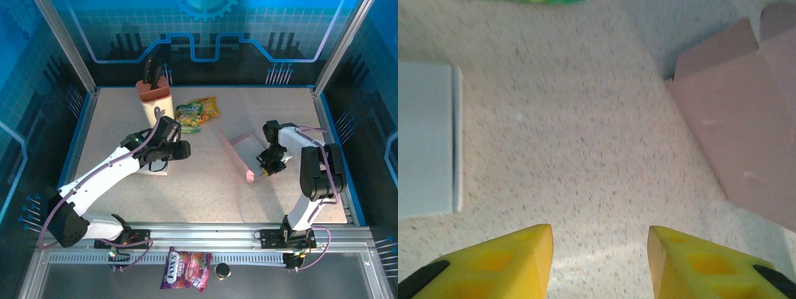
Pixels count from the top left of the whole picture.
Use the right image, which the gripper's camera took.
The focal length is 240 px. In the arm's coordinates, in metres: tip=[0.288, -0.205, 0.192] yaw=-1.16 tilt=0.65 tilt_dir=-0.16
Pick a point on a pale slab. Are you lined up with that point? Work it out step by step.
Pale slab: pixel (426, 138)
Spot straight below the gripper: (538, 190)
Gap right in the image ≈ -0.098 m
Gap up in the image ≈ 0.049 m
Image right, in the arm's axes = (cos(yaw), sin(yaw)) = (cos(-1.16), sin(-1.16)) = (0.399, -0.917)
Image up, in the arm's axes = (-sin(yaw), cos(yaw)) = (0.917, 0.399)
Move = gap right × image right + gap up × image up = -0.098 × (0.399, -0.917) + 0.049 × (0.917, 0.399) = (0.006, 0.109) m
Target = tip + move = (0.288, -0.205) + (0.006, 0.109) = (0.294, -0.096) m
Length of the move = √(0.006² + 0.109²) = 0.109 m
Lined up (within 0.02 m)? 0.109 ≥ 0.02, so no
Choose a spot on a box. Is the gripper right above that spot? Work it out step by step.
Box: pixel (746, 138)
Spot straight below the gripper: (538, 190)
Gap right in the image ≈ 0.193 m
Gap up in the image ≈ 0.055 m
Image right, in the arm's axes = (cos(yaw), sin(yaw)) = (cos(-1.16), sin(-1.16)) = (0.399, -0.917)
Image up, in the arm's axes = (-sin(yaw), cos(yaw)) = (0.917, 0.399)
Move = gap right × image right + gap up × image up = 0.193 × (0.399, -0.917) + 0.055 × (0.917, 0.399) = (0.127, -0.155) m
Target = tip + move = (0.288, -0.205) + (0.127, -0.155) = (0.415, -0.360) m
Length of the move = √(0.127² + (-0.155)²) = 0.200 m
Lined up (within 0.02 m)? 0.200 ≥ 0.02, so no
